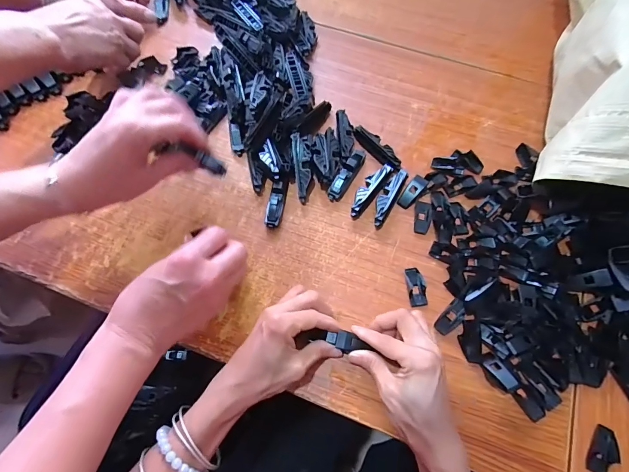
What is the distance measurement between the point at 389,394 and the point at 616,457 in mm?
218

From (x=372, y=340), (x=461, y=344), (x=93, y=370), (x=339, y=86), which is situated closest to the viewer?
(x=93, y=370)

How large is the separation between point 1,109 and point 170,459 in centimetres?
48.4

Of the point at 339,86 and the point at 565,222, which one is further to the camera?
the point at 339,86

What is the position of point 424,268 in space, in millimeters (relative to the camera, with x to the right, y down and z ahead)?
(124, 37, 387)

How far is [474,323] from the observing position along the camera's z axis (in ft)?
1.157

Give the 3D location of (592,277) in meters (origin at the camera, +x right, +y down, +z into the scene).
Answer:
(0.291, 0.043, 0.360)

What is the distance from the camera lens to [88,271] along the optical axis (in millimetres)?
383

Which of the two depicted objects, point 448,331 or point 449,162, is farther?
point 449,162

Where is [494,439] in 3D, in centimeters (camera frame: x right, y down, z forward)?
(17.0, 19.1, 32.4)

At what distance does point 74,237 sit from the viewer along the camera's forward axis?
0.397 metres

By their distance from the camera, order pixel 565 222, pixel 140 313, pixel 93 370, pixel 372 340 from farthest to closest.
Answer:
pixel 565 222, pixel 372 340, pixel 140 313, pixel 93 370

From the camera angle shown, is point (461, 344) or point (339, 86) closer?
point (461, 344)

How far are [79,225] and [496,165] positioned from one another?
512mm

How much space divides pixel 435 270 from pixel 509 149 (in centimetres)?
19.8

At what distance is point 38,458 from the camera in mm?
223

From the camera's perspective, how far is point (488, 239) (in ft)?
1.301

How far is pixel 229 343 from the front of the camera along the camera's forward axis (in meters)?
0.356

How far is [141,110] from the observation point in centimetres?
32.6

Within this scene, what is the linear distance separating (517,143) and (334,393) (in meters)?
0.382

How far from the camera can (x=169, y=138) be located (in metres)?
0.328

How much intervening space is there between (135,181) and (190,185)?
10.2 centimetres

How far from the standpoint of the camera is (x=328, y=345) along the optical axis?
338mm
